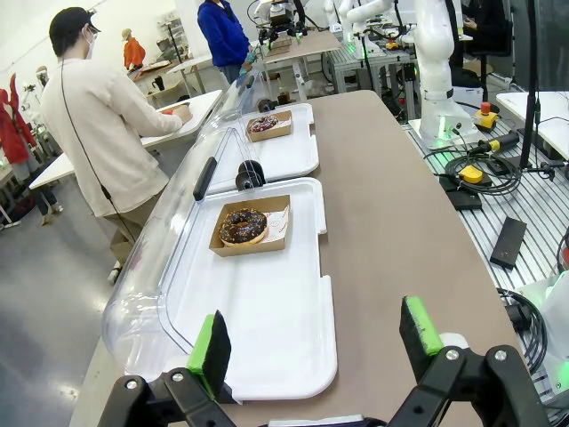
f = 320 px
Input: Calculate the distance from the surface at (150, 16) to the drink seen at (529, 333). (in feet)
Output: I can't tell, because I don't see any drink.
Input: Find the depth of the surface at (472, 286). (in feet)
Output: Roughly 1.3 ft.
